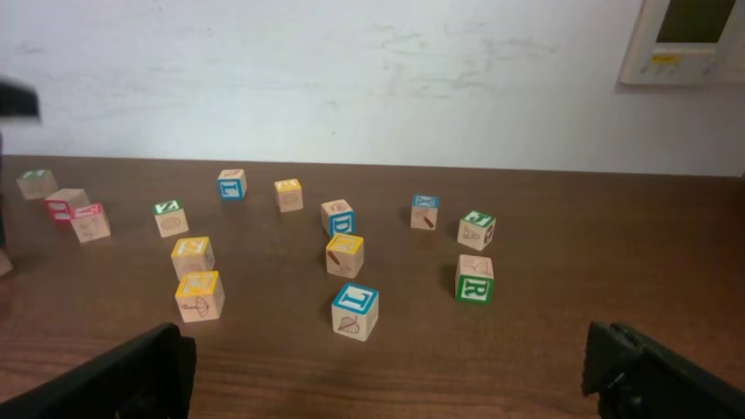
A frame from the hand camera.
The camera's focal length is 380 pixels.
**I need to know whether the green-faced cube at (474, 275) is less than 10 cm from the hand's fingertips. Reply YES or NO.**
NO

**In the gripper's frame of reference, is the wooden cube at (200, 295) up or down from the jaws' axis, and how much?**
down 12.6 cm

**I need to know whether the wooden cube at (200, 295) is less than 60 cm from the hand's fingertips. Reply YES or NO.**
YES

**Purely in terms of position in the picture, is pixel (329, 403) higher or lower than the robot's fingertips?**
lower

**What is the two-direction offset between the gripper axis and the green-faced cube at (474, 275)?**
right 9.3 cm, down 12.4 cm

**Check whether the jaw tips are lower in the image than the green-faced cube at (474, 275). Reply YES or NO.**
YES

